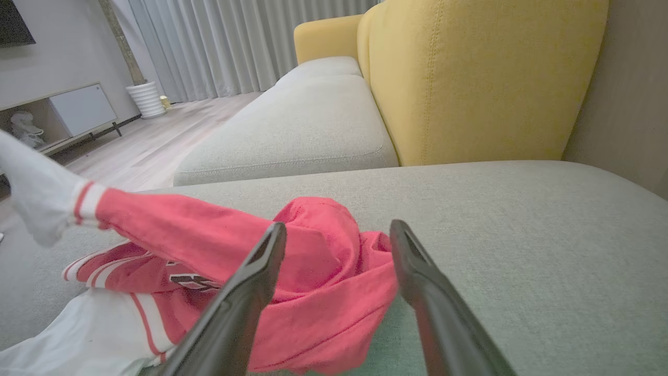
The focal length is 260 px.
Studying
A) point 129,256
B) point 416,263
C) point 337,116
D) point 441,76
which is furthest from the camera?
point 337,116

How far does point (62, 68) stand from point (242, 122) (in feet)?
9.419

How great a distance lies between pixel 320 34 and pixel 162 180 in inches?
80.32

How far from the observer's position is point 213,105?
320.5 centimetres

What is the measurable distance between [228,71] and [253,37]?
0.585 metres

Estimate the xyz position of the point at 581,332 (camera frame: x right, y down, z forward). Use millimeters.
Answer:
(172, 87, 171)

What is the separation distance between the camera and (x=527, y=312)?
18.7cm

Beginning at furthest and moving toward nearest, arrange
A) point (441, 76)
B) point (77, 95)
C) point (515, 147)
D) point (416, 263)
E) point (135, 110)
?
point (135, 110), point (77, 95), point (515, 147), point (441, 76), point (416, 263)

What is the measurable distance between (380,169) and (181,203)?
0.305m

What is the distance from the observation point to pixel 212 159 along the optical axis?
0.626 m

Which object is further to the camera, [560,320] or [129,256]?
[129,256]

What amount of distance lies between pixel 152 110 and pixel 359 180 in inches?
143.68

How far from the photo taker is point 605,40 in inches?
15.59

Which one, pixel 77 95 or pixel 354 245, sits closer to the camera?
pixel 354 245

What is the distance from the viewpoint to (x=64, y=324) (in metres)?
0.222

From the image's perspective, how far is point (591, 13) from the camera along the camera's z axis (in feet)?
1.209

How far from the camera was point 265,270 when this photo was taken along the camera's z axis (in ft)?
0.279

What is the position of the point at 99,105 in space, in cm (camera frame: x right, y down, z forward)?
(-213.1, -93.6, 223.9)

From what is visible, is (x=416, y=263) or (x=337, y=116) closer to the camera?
(x=416, y=263)

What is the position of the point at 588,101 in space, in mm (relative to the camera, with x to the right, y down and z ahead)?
(464, -196, 446)

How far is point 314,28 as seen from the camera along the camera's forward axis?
246.4 cm

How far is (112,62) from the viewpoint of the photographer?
2.757 meters

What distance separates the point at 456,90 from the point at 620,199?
0.917 ft
